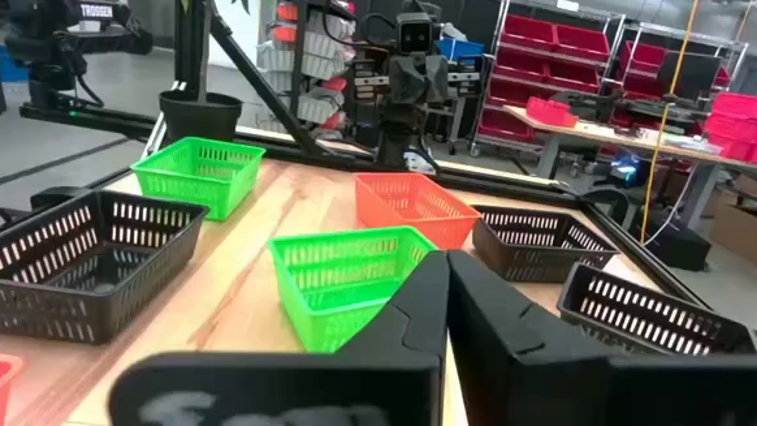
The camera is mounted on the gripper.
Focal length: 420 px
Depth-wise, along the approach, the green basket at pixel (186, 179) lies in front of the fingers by thirty-four centimetres.
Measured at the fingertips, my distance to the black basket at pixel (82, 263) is forty centimetres.
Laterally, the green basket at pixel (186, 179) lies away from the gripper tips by twenty-five centimetres left.
